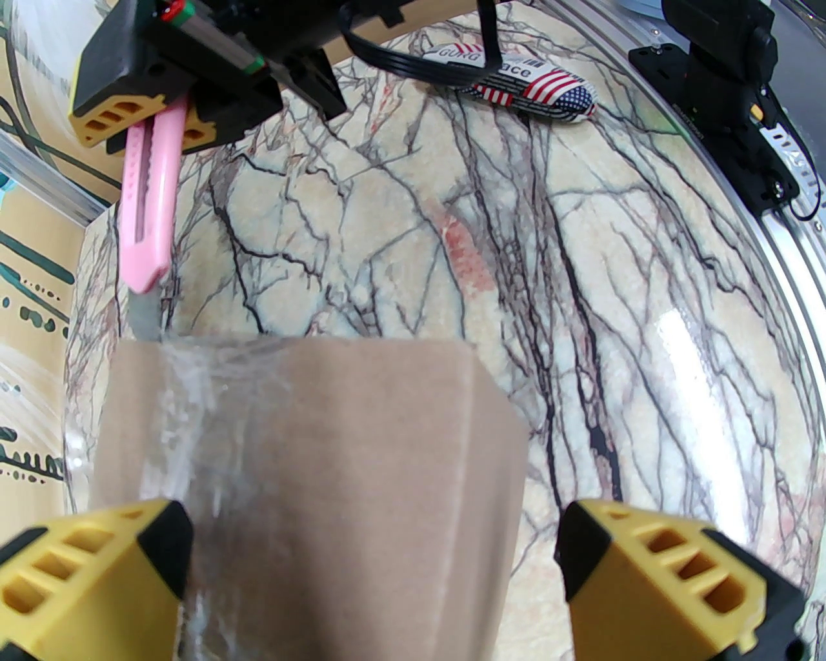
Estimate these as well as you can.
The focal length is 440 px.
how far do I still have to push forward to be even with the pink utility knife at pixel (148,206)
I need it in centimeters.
7.3 cm
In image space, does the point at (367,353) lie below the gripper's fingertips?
no
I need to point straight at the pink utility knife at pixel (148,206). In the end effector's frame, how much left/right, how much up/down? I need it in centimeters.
6.9 cm left; 5.7 cm up
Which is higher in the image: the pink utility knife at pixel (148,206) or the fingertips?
the pink utility knife at pixel (148,206)
